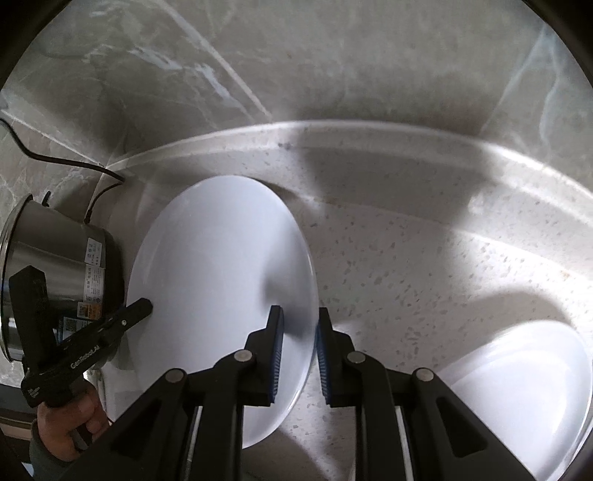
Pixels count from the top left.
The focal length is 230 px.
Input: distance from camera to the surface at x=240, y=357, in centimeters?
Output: 7.1
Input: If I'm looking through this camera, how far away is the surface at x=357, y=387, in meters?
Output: 0.062
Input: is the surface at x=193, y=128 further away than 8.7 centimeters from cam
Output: Yes
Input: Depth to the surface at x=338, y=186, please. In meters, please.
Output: 0.145
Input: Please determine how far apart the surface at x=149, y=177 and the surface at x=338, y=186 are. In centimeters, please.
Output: 27.3
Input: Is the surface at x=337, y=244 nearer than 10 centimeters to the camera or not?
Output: No
